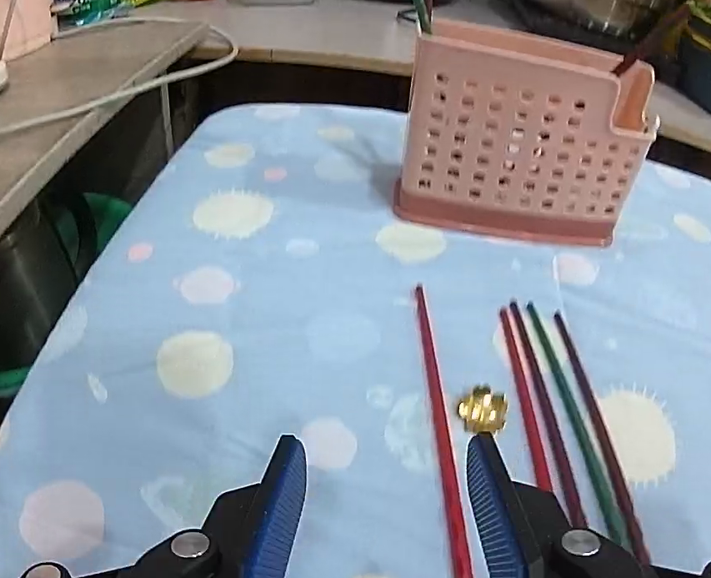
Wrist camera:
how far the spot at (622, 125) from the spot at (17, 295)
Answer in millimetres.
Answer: About 597 millimetres
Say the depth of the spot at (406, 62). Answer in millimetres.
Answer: About 556 millimetres
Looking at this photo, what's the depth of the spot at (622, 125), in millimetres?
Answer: About 352 millimetres
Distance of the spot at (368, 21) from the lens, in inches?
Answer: About 27 inches
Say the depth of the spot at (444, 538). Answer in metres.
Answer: About 0.22 metres
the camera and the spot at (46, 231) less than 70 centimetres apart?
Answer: Yep
